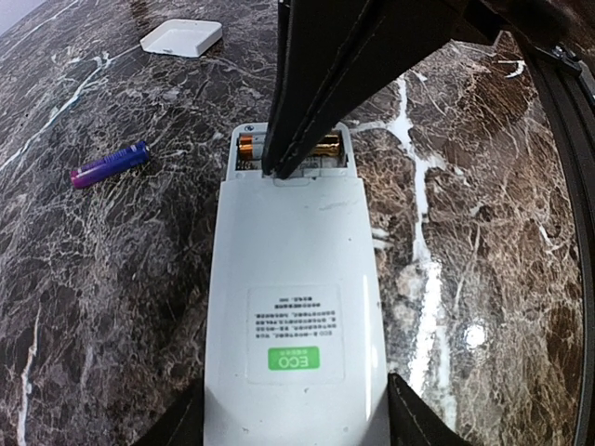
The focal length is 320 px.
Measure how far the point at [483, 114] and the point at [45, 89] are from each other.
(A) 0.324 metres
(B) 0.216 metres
(A)

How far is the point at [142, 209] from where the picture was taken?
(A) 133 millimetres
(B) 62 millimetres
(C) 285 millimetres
(A)

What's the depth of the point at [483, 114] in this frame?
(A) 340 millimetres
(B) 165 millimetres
(B)

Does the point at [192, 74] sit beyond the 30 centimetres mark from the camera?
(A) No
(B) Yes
(A)

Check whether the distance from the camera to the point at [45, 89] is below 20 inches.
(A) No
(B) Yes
(B)

